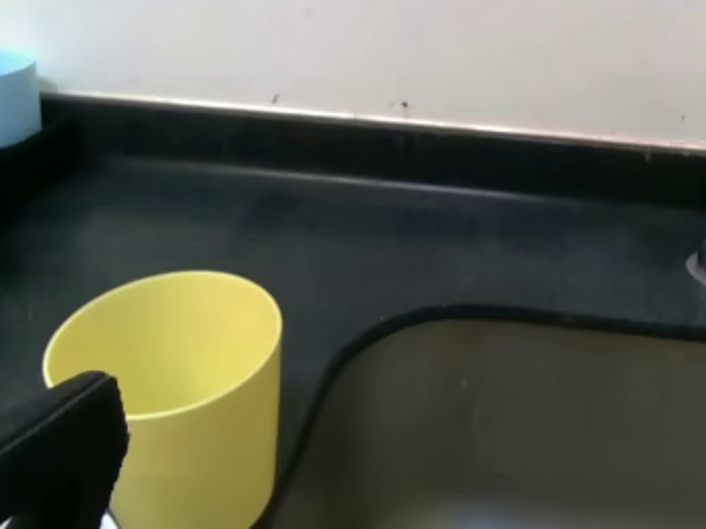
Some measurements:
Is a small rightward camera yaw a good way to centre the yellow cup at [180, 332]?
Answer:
No
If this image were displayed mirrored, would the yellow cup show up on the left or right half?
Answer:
Right
